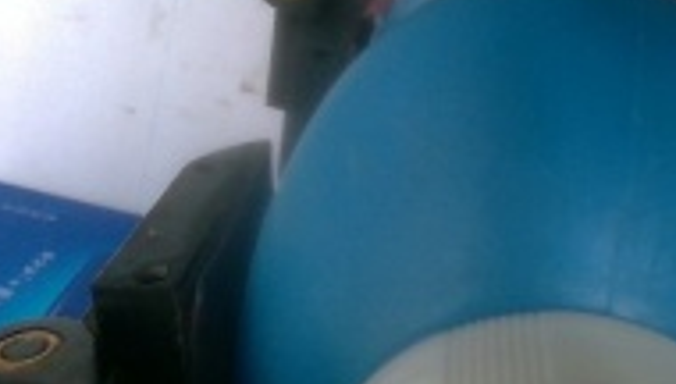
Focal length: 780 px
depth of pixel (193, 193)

About 9.1cm.

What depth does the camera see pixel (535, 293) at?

About 6.0cm.

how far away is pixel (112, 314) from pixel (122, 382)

About 0.7cm.

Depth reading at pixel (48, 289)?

About 31.2cm.

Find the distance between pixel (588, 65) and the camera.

About 6.6cm.

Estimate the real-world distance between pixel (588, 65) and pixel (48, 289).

About 28.5cm.

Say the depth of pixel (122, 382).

About 7.6cm.

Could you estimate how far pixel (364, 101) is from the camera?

About 7.3cm.

